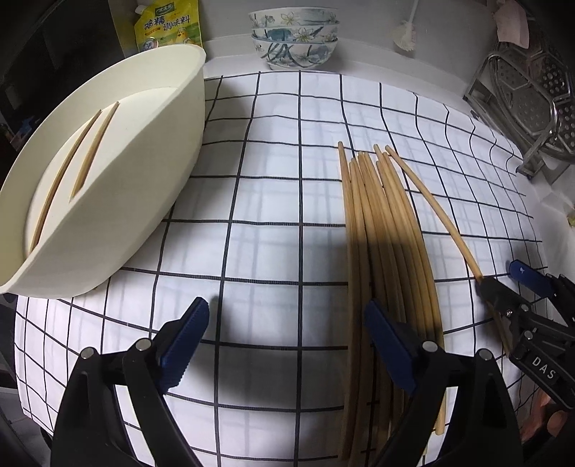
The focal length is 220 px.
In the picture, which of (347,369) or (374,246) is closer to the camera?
(347,369)

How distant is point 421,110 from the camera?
19.3 centimetres

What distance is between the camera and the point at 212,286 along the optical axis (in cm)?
12.6

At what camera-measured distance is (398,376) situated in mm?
68

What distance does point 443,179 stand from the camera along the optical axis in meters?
0.17

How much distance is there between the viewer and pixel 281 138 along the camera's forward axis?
178 millimetres

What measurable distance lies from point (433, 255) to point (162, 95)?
12.18 inches

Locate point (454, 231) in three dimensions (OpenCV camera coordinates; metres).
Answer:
(0.142, -0.008, 0.148)

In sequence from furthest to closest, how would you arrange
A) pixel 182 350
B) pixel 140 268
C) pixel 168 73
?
pixel 168 73, pixel 140 268, pixel 182 350

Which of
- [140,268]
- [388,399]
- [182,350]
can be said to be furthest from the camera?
[140,268]

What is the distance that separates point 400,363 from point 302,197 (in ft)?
0.40

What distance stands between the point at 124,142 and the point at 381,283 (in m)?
0.16

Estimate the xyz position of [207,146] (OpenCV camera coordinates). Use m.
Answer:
(-0.070, -0.084, 0.172)

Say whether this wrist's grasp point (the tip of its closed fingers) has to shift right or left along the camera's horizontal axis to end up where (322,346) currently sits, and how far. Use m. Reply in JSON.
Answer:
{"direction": "right", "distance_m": 0.020}

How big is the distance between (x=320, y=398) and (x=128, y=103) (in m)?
0.35

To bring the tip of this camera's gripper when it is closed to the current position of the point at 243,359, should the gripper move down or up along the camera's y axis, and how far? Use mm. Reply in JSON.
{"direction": "down", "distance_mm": 32}

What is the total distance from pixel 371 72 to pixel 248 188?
316mm

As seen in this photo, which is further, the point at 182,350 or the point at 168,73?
the point at 168,73

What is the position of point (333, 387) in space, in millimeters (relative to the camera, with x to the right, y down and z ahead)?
(27, 84, 105)

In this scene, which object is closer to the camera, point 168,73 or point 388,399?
point 388,399

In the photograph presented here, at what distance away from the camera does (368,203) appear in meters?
0.15

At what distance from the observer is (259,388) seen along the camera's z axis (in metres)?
0.10

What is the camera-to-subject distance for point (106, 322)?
4.34 inches

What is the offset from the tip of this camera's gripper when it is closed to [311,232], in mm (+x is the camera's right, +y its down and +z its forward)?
(16, -40, 13)

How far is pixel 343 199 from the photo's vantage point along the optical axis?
0.15 m

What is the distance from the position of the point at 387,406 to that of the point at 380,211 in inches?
5.29

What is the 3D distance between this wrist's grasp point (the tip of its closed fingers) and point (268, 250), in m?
0.03
